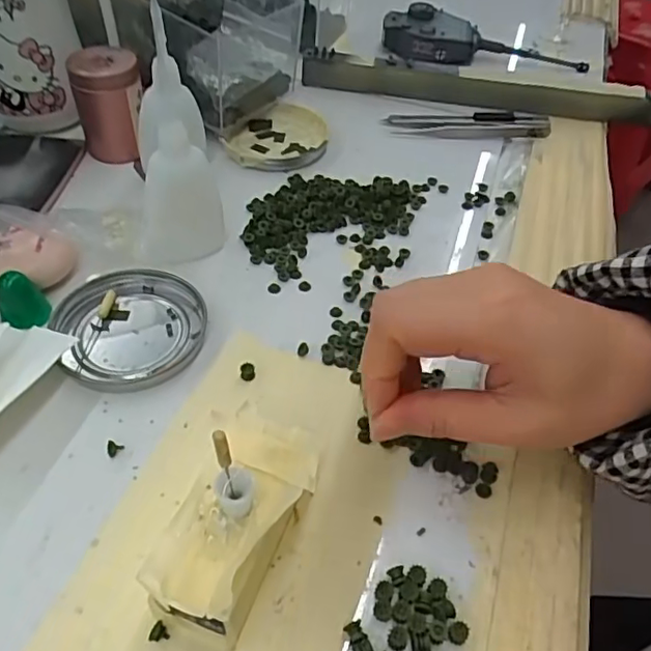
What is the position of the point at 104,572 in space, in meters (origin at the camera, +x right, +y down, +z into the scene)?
(-0.088, 0.098, 0.242)

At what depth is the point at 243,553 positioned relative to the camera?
0.218 meters

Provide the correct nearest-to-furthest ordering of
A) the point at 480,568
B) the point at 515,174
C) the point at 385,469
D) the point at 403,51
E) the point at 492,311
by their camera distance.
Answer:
1. the point at 492,311
2. the point at 480,568
3. the point at 385,469
4. the point at 515,174
5. the point at 403,51

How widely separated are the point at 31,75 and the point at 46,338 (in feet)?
0.718

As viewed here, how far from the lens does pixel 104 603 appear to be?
23.4 centimetres

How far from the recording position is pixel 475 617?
238 millimetres

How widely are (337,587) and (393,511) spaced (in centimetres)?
4.1

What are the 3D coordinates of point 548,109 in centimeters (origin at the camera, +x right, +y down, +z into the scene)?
(18.5, -17.9, 50.2)

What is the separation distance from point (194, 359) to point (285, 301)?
0.064 metres

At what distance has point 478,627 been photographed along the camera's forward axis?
9.28 inches

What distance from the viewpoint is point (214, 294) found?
0.340 metres

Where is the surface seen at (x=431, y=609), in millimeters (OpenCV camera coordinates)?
(41, 110, 235)

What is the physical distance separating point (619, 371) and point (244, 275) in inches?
8.32

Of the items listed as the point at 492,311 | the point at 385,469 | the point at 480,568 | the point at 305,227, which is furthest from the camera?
the point at 305,227

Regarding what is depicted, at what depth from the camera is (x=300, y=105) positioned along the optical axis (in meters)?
0.480

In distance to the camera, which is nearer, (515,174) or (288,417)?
(288,417)

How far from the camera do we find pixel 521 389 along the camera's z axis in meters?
0.230

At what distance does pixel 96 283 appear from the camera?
344 millimetres

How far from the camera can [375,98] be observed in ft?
1.671

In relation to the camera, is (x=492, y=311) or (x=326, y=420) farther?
(x=326, y=420)

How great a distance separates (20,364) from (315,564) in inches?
6.61

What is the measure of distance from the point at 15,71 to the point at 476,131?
33.5 cm

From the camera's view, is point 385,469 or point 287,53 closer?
point 385,469
